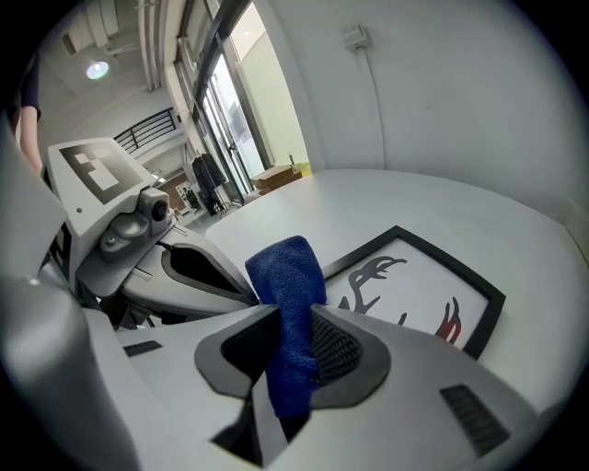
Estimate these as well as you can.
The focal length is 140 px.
[INFO] depth order the cloth at (289, 275) vs point (236, 319) - farther: The cloth at (289, 275)
[INFO] depth order point (273, 297) vs point (356, 128) - farther: Point (356, 128)
[INFO] which nearer point (225, 229) vs point (222, 208): Point (225, 229)
[INFO] 3D distance between point (200, 135) and the cloth at (289, 275): 3913 millimeters
[INFO] lens-to-point (195, 224) distance: 3234 millimeters
[INFO] distance camera to point (200, 135): 2408 millimeters
